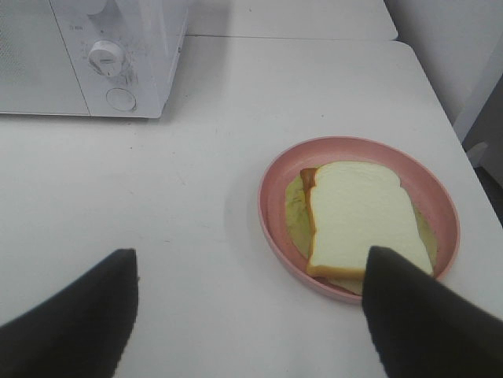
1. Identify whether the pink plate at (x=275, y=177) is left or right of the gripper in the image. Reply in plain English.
To line up with the pink plate at (x=275, y=177), the gripper must shift right.
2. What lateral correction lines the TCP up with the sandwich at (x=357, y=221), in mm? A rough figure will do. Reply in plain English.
Laterally, the sandwich at (x=357, y=221) lies away from the gripper tips by 103 millimetres right.
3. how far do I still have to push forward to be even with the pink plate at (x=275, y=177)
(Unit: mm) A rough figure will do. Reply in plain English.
Along the tool axis, the pink plate at (x=275, y=177) sits beyond the tool tip by 301 millimetres.
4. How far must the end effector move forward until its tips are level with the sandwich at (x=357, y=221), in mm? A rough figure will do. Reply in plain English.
Looking down the gripper's axis, the fingertips are behind the sandwich at (x=357, y=221) by 218 millimetres.
